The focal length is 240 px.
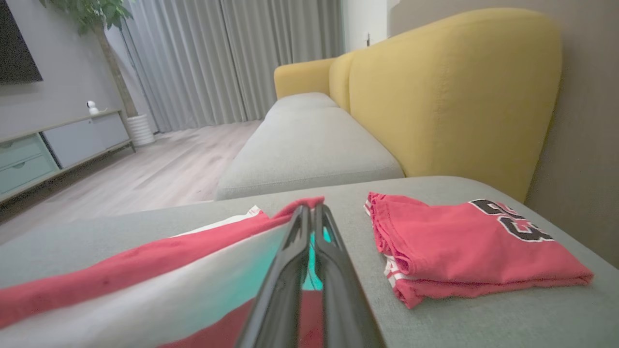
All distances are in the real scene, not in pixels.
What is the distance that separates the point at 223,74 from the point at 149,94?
3.919 ft

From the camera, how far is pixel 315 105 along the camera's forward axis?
1713 millimetres

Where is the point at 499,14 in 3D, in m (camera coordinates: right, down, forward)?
(0.396, -0.374, 0.470)

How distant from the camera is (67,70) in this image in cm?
231.9

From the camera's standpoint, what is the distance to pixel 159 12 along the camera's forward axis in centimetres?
309.3

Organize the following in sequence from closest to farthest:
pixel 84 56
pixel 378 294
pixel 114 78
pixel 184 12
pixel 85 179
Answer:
1. pixel 378 294
2. pixel 85 179
3. pixel 84 56
4. pixel 114 78
5. pixel 184 12

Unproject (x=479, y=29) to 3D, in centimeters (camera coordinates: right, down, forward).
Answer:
(34.7, -33.6, 46.8)

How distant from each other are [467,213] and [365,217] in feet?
0.443

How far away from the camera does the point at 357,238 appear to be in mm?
326

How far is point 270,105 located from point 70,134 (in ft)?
7.801

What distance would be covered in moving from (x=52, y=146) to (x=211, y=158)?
4.054 ft

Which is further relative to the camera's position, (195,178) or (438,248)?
(195,178)

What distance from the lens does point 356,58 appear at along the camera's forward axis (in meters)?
1.340

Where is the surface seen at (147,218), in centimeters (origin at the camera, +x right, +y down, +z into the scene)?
(-32.3, 5.0, 46.7)

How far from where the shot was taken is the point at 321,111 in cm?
136.6

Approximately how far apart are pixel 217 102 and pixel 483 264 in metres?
4.026

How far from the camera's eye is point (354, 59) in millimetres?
1412

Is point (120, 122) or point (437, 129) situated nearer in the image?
point (437, 129)

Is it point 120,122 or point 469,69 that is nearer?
point 469,69

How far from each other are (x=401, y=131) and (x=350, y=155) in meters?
0.167

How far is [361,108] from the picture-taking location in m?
1.210

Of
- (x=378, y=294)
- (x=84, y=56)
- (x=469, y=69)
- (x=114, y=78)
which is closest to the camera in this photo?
(x=378, y=294)

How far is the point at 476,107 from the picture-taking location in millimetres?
515
